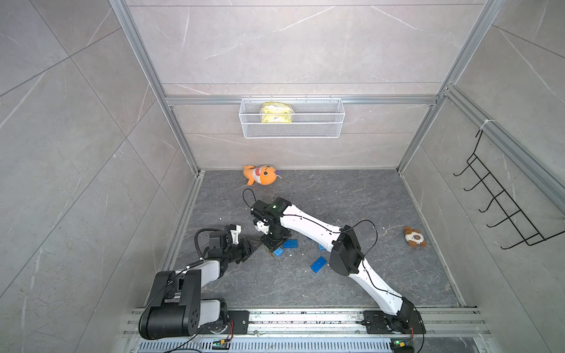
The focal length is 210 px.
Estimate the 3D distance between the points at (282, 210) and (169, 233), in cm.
67.5
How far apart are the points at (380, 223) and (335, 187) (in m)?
0.287
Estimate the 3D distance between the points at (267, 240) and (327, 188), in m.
0.500
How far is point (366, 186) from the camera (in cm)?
115.6
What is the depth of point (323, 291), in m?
0.820
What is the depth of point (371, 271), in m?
0.637
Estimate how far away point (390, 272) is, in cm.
86.9
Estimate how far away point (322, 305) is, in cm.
79.3
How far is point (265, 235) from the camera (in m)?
0.805
